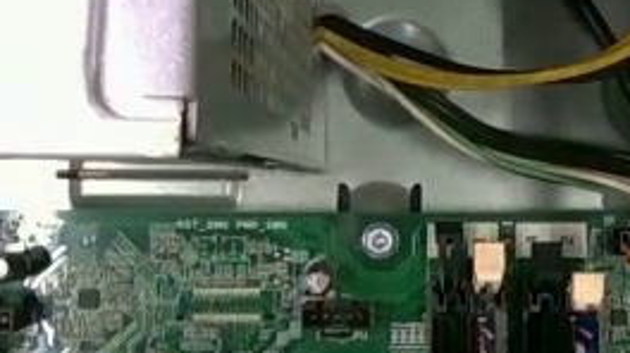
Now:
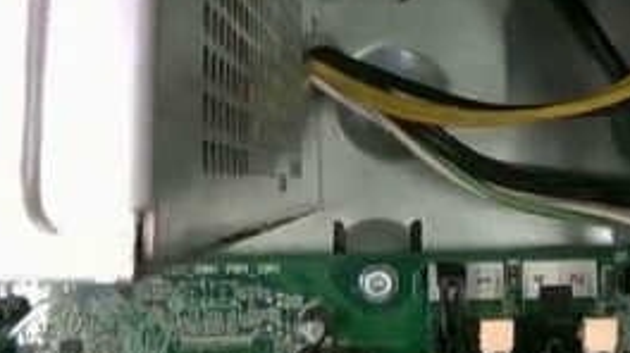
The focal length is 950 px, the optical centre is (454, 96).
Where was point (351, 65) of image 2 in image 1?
[359, 33]
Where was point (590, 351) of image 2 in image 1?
[578, 304]
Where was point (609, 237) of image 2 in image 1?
[599, 202]
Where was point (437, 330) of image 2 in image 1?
[435, 283]
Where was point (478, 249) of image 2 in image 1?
[474, 211]
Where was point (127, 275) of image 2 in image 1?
[172, 158]
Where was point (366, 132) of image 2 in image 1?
[370, 100]
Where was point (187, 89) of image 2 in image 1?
[221, 12]
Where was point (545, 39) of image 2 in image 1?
[541, 15]
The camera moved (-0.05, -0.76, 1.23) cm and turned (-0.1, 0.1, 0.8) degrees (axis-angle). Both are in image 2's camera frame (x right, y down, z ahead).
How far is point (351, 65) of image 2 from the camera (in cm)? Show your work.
Match in image 1: (359, 33)
Lens distortion: small
Without the rotation = (359, 33) rotated by (0.1, -0.1, -0.8) degrees = (356, 33)
Shift in y = 33 − 65 = -32 px
Pixels from centre = 33 − 96 = -63 px
Depth = (focal length × move down − pixels from centre × move ahead) ÷ shift = (950 × (-0.76) − (-63) × 1.23) ÷ (-32) = (-722 − (-77.49)) ÷ (-32) = -644.51 ÷ (-32) = 20.1 cm
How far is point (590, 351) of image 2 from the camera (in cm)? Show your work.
Match in image 1: (578, 304)
Lens distortion: small
Without the rotation = (578, 304) rotated by (0.1, -0.1, -0.8) degrees = (579, 300)
Shift in y = 300 − 351 = -51 px
Pixels from centre = 300 − 96 = 204 px
Depth = (focal length × move down − pixels from centre × move ahead) ÷ shift = (950 × (-0.76) − 204 × 1.23) ÷ (-51) = (-722 − 250.92) ÷ (-51) = -972.92 ÷ (-51) = 19.1 cm
